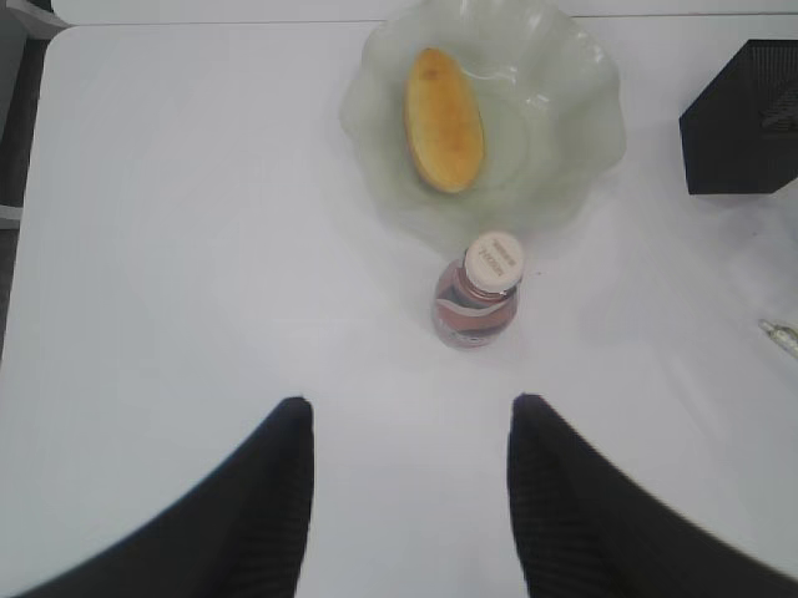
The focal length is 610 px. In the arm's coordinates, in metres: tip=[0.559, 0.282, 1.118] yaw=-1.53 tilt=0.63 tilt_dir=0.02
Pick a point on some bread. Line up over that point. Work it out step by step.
Bread: at (442, 111)
Where the gripper would land: (398, 442)
Error right in the image ≈ 0.032 m
Error up in the image ≈ 0.241 m
Image right, in the arm's axes = (cos(yaw), sin(yaw)) = (cos(-1.53), sin(-1.53)) = (0.041, -0.999)
Image up, in the arm's axes = (-sin(yaw), cos(yaw)) = (0.999, 0.041)
Move = error right × image right + error up × image up = 0.032 × (0.041, -0.999) + 0.241 × (0.999, 0.041) = (0.242, -0.022) m
Target = tip + move = (0.559, 0.282) + (0.242, -0.022) = (0.801, 0.260) m
Distance to move = √(0.242² + (-0.022)²) = 0.243 m
Lined up before moving (within 0.02 m)? 0.243 ≥ 0.02, so no
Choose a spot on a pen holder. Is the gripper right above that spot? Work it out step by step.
Pen holder: at (738, 127)
Where the gripper would land: (398, 442)
Error right in the image ≈ 0.239 m
Error up in the image ≈ 0.217 m
Image right, in the arm's axes = (cos(yaw), sin(yaw)) = (cos(-1.53), sin(-1.53)) = (0.041, -0.999)
Image up, in the arm's axes = (-sin(yaw), cos(yaw)) = (0.999, 0.041)
Move = error right × image right + error up × image up = 0.239 × (0.041, -0.999) + 0.217 × (0.999, 0.041) = (0.227, -0.230) m
Target = tip + move = (0.559, 0.282) + (0.227, -0.230) = (0.786, 0.052) m
Distance to move = √(0.227² + (-0.230)²) = 0.323 m
Lined up (within 0.02 m)? 0.323 ≥ 0.02, so no
